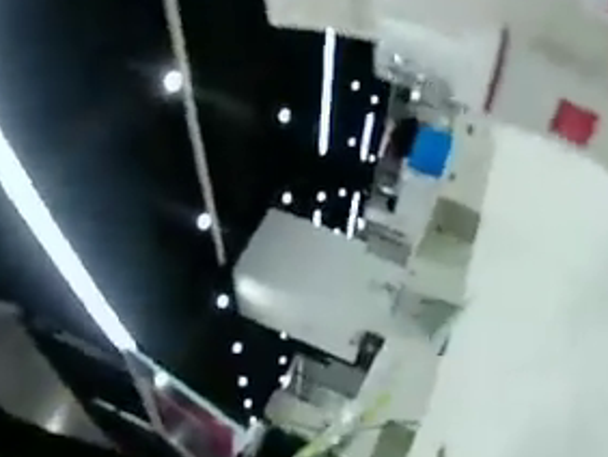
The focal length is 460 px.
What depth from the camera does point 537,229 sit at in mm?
251

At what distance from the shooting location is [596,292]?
0.151 metres

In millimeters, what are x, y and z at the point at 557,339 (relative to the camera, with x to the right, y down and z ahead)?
(121, 46, 186)

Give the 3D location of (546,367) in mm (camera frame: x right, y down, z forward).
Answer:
(122, 62, 194)

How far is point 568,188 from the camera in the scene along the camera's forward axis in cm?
19.8

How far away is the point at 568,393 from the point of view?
0.158m

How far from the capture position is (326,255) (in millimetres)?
4391

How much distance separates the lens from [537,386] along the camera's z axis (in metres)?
0.200

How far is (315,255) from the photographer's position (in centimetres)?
439.6

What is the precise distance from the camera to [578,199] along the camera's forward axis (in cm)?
18.2

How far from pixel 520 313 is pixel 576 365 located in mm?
110

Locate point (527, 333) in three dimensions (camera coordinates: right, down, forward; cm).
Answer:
(13.4, 5.6, 24.0)

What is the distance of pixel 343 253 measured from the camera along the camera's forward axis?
439.9cm

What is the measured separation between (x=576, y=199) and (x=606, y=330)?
73mm
